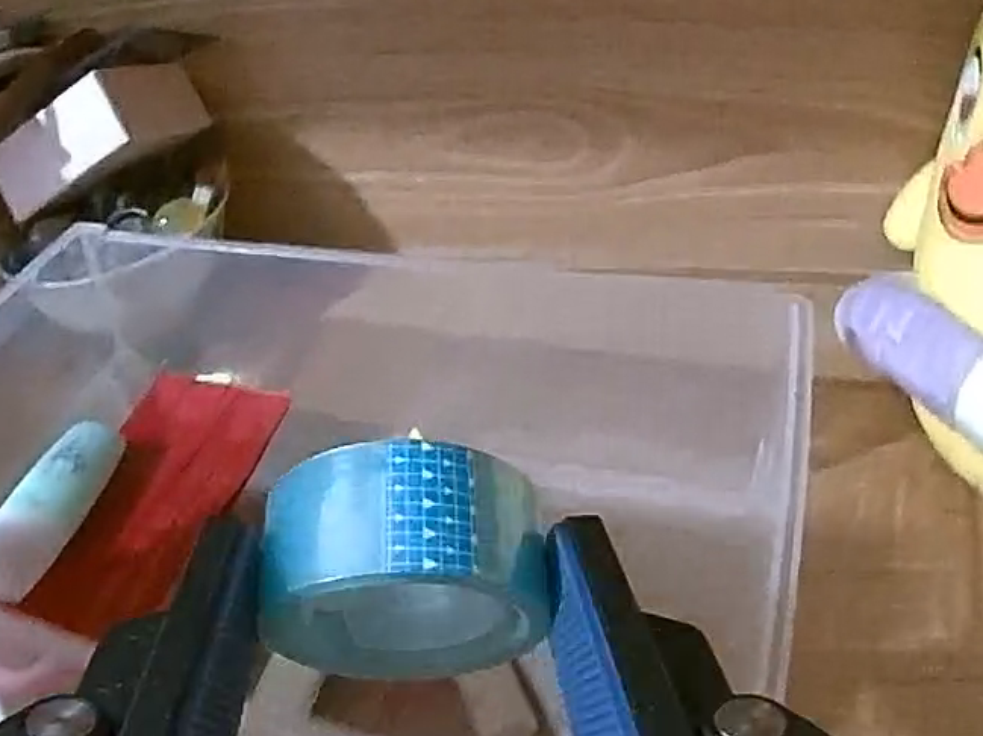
1. To separate the red card near (168, 491) from the blue tape roll by inserting the gripper between them, on which side of the blue tape roll does it enter in the image, right or left?
Left
2. Measuring sideways from the pale tube, which edge of the frame, right or left, could a ruler reach only in the longest distance?
Right
3. If the pale tube tows the blue tape roll behind it, which way is the pair heading in the image, left or right?
Left
4. If this scene were split into depth-ordered layers for compositing, would the layer for the pale tube sit above the layer for the blue tape roll?
No
5. Suppose you list the objects from nearest to farthest relative to the camera. Is the red card near (168, 491) listed earlier than the blue tape roll?
No
